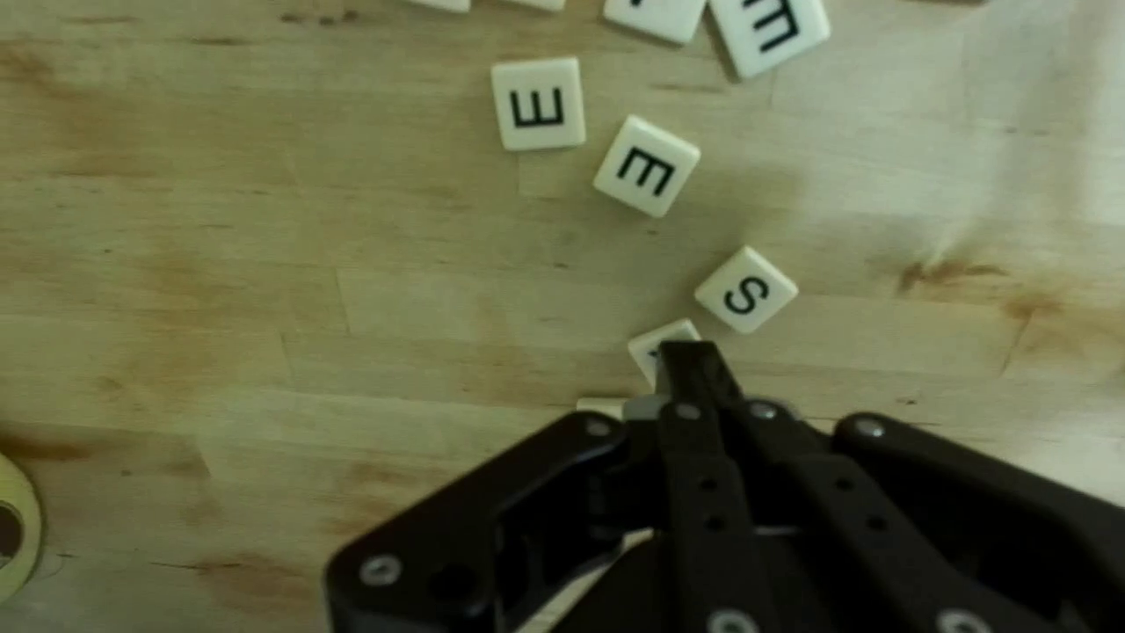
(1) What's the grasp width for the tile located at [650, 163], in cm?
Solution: About 1.9 cm.
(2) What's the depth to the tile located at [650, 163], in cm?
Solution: About 14.6 cm.
